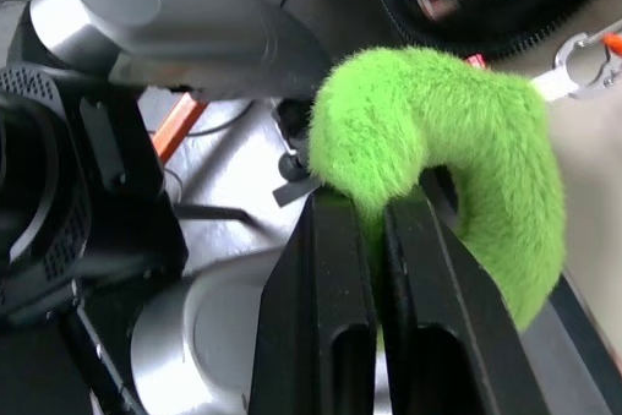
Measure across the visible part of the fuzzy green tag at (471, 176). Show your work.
Physical size ~ 5.9 cm
Opposite edges: (316, 96), (565, 226)
Size in pixels = sqrt((565 - 316)**2 + (226 - 96)**2) = 281 px
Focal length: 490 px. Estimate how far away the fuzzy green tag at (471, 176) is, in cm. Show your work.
Depth = focal length * physical size / size in pixels = 490 * 5.9 / 281 = 10.3 cm
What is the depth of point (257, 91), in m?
0.447
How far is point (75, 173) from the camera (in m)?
0.234
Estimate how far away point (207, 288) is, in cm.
24.1
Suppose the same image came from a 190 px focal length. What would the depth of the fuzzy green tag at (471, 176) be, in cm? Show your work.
Depth = focal length * physical size / size in pixels = 190 * 5.9 / 281 = 4.0 cm
